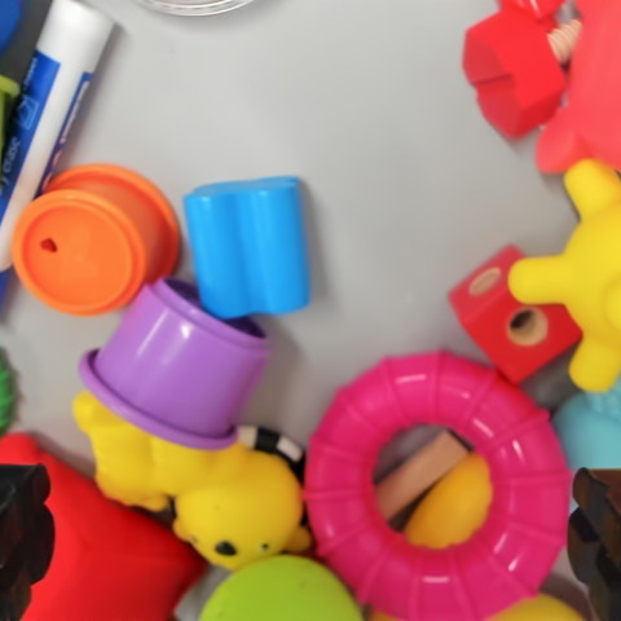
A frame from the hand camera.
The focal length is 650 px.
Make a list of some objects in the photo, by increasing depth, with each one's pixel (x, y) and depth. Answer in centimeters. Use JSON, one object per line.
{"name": "red wooden block", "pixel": [519, 82], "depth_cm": 19.6}
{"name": "purple cup", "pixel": [183, 374], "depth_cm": 20.7}
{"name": "orange cup", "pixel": [88, 245], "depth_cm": 20.9}
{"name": "blue plastic block", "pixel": [247, 239], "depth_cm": 20.9}
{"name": "pink ring toy", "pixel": [523, 536], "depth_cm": 22.0}
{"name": "red wooden block", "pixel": [519, 339], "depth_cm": 22.5}
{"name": "yellow bear toy", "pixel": [238, 505], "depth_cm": 23.8}

